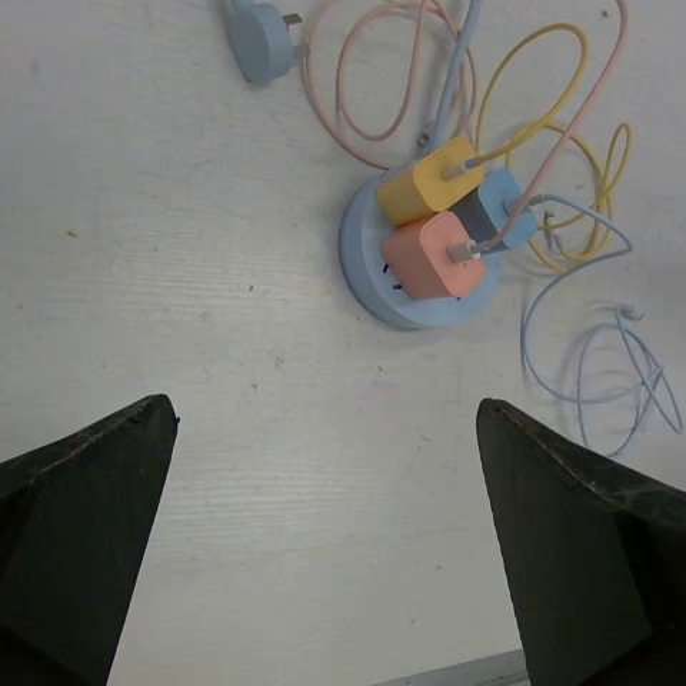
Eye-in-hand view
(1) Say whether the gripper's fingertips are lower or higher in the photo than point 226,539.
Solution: higher
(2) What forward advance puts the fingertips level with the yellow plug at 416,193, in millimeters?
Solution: ~157 mm
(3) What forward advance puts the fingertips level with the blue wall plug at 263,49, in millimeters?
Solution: ~220 mm
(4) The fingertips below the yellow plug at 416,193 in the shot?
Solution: yes
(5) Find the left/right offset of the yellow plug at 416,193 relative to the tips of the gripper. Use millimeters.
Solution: 41 mm right
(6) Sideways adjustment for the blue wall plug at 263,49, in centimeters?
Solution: 3.8 cm left
